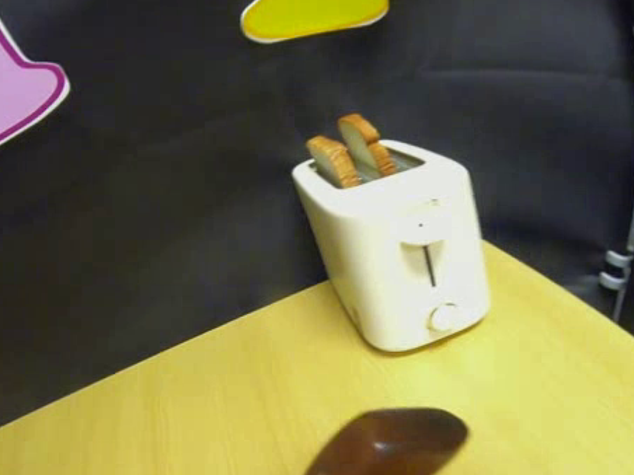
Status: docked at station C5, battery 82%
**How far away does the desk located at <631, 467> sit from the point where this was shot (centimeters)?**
21.3 centimetres

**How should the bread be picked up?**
Grip each slice lightly near its top edge and pull it straight out along the slot.

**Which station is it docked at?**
Station C5

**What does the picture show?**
A white toaster holding two slices of bread stands on a light wooden surface in front of a dark backdrop.

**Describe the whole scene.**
A white two-slot toaster with bread sticking out of the top sits near the back of a pale wood tabletop. Behind it is a black backdrop with a pink shape and a yellow shape, both edged in white. A glossy dark brown object pokes in at the bottom of the view.

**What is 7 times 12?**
84

